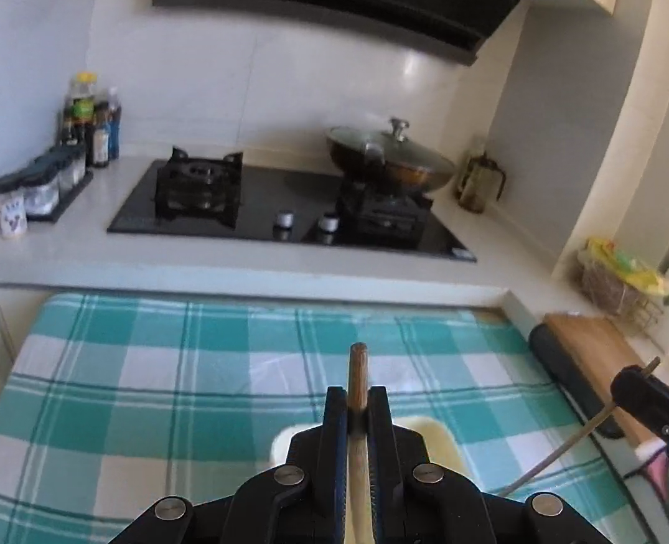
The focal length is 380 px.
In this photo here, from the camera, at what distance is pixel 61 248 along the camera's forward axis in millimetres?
528

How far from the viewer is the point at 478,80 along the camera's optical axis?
106.8 centimetres

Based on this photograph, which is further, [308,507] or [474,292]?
[474,292]

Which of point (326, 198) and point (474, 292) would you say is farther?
point (326, 198)

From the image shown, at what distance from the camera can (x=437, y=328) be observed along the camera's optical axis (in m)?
0.668

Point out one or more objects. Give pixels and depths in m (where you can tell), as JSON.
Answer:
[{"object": "teal-and-white checked tablecloth", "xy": [138, 387], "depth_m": 0.422}, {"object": "cream container", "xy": [443, 437], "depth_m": 0.312}, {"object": "slim wooden chopstick", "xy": [359, 380]}]

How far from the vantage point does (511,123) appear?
105.4 centimetres

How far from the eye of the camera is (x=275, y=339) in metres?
0.556

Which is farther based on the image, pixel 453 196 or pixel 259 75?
pixel 453 196

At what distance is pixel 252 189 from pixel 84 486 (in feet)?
2.340

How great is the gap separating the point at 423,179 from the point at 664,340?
0.728 meters

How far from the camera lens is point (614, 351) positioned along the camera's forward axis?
58.8 centimetres

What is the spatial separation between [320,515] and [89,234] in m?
0.683

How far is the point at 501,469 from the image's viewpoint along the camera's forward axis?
1.391 ft

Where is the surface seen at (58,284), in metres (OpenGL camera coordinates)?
(-0.458, -0.010, -0.518)

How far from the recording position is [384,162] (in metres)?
0.740

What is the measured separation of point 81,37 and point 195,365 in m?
0.911

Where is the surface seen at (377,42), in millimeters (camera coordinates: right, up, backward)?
(114, 662, -956)
